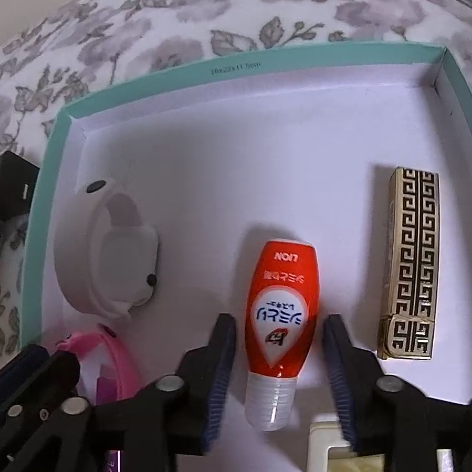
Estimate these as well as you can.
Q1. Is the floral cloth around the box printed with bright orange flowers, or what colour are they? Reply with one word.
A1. Purple

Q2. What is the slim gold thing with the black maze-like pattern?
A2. It is a slim rectangular case with a gold and black Greek key design.

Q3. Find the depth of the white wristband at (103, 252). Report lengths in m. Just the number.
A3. 0.12

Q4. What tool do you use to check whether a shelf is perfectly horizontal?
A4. A spirit level

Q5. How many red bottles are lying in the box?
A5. Just one.

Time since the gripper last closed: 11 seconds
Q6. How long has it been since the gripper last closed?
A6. 11 seconds

